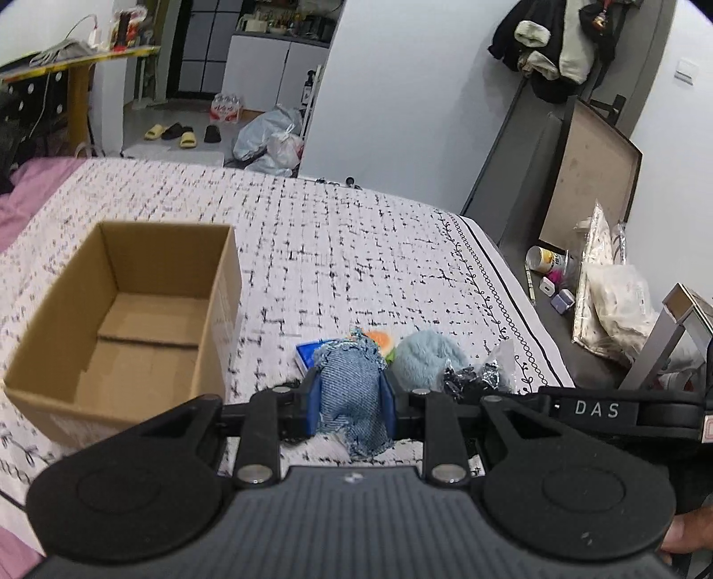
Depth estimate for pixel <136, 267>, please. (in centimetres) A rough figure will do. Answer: approx. 30cm
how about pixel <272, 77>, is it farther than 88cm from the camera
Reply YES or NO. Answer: YES
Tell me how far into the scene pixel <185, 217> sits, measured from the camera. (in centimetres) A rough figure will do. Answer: approx. 47cm
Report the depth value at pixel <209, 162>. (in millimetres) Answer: approx. 1580mm
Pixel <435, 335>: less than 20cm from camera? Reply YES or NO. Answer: NO
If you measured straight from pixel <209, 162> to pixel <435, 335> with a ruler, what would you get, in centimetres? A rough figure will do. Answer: approx. 170cm
